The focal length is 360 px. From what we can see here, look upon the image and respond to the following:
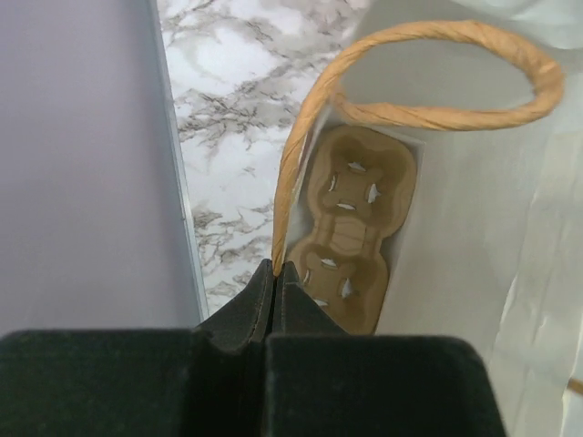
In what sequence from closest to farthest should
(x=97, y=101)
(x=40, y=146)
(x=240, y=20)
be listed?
(x=40, y=146)
(x=97, y=101)
(x=240, y=20)

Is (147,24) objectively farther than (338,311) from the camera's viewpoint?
Yes

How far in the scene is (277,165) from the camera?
43.3 centimetres

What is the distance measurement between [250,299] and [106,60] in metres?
0.425

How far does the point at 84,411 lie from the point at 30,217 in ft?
1.077

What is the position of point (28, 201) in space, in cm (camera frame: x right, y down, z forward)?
(-21.9, -1.8, 29.1)

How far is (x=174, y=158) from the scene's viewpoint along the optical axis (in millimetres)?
461

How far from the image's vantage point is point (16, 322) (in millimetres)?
266

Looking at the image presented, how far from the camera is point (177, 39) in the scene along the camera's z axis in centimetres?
45.5

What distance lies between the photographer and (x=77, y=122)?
355mm

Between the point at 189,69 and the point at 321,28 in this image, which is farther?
the point at 189,69

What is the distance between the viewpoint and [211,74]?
0.447 metres

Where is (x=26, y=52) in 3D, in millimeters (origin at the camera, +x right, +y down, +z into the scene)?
(-235, -150, 311)

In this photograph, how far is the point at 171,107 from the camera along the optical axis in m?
0.460

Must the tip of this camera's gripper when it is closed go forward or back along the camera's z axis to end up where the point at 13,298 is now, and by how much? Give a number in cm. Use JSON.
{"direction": "forward", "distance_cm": 11.8}

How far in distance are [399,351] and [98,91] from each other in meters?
0.451

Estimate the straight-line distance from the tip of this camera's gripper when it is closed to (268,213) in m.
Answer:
0.293

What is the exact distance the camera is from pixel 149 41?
0.464m

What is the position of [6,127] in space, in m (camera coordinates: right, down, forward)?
(-0.230, -0.076, 0.283)

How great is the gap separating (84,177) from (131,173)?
0.238 feet

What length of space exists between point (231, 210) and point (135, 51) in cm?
24.1

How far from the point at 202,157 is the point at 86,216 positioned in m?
0.158

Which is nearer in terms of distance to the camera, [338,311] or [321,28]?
[338,311]

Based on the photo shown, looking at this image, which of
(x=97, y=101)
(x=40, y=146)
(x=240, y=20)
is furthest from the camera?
(x=240, y=20)

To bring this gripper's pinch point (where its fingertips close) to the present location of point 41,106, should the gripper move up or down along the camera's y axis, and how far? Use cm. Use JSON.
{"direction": "up", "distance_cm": 12.4}

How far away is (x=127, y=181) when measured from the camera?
0.411 m

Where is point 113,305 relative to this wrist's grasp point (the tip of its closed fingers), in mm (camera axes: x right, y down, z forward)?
(-178, 66, 214)
